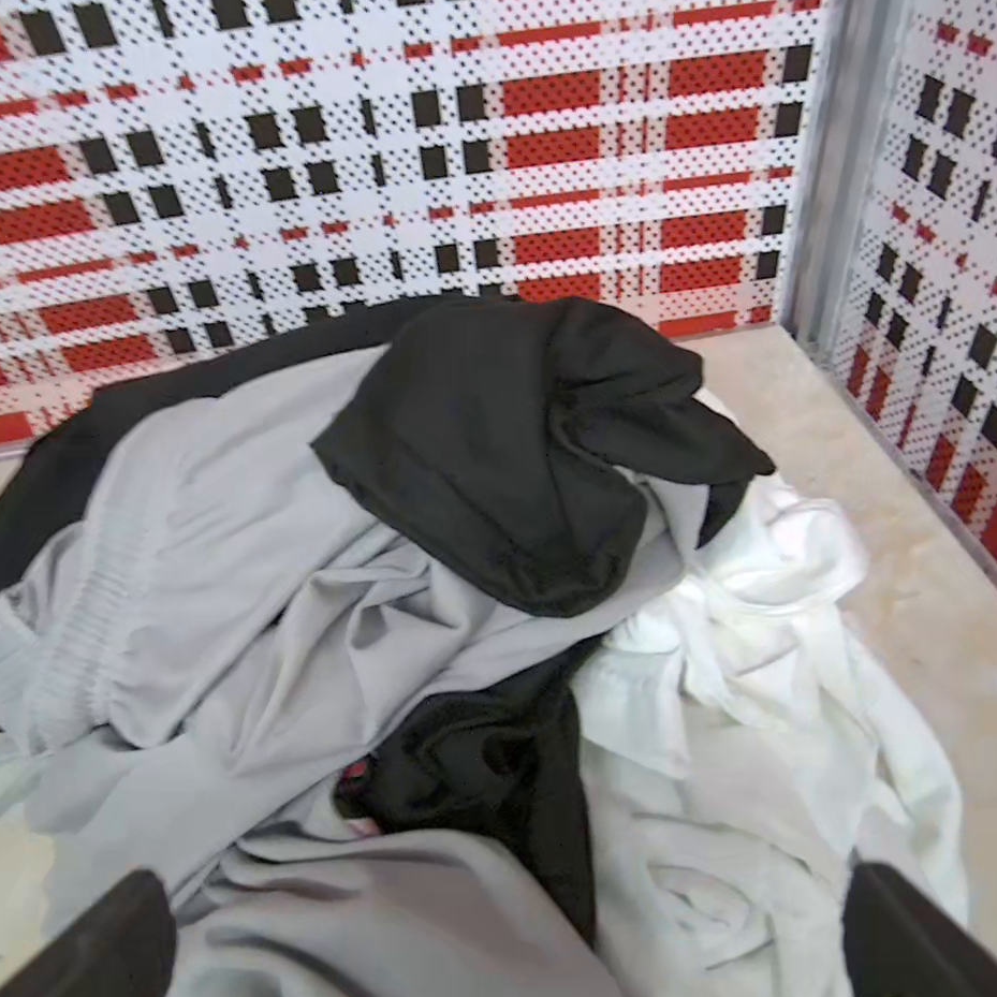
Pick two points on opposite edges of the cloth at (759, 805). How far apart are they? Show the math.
Real size ≈ 14.4 cm
Endpoints: (590, 821), (956, 787)
Size in the image = √((956 − 590)² + (821 − 787)²) = 368 px
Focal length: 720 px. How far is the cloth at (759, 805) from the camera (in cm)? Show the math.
Distance = focal length × real size / size in the image = 720 × 14.4 / 368 = 28.2 cm
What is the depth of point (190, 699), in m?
0.261
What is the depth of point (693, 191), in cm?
54.1
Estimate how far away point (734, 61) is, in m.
0.487
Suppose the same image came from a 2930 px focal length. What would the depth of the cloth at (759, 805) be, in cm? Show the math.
Distance = focal length × real size / size in the image = 2930 × 14.4 / 368 = 114.7 cm
